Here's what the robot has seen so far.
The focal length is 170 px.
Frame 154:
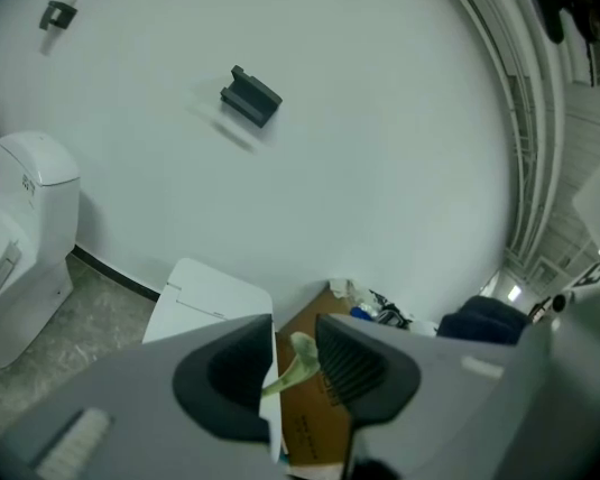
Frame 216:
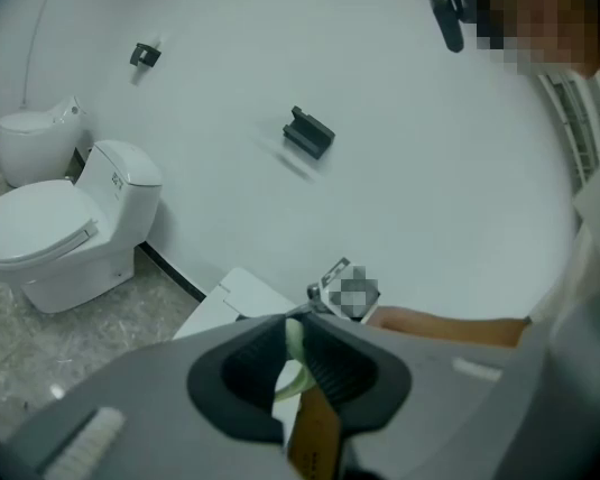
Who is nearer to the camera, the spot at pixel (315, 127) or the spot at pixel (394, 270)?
The spot at pixel (315, 127)

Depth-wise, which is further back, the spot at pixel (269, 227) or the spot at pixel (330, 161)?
The spot at pixel (269, 227)

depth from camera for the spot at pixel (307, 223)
69.2 centimetres

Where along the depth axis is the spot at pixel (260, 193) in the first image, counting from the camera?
60.5 centimetres

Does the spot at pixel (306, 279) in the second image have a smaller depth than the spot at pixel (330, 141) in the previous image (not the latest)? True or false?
False

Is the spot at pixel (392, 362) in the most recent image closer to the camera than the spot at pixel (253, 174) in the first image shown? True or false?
True

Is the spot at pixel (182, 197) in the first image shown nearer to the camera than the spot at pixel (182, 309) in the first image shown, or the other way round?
The spot at pixel (182, 309) in the first image shown

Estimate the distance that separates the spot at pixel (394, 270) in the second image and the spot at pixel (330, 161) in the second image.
55.0 centimetres

